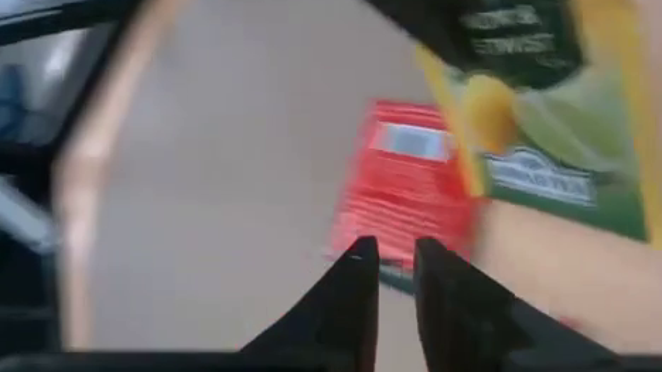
Tell me if the surface at (31, 159) is nearer to the camera than 30 cm. Return a boolean.
false
Along the viewing direction, how far away is the surface at (559, 309)?
It's 14.1 cm away.
Depth estimate for the surface at (108, 82), please.
It's 48.6 cm away.
Distance from the surface at (651, 204) to the surface at (108, 82)?
Estimated: 49.7 cm.
Which is further into the scene, the surface at (335, 4) or the surface at (651, 204)?
The surface at (335, 4) is more distant.
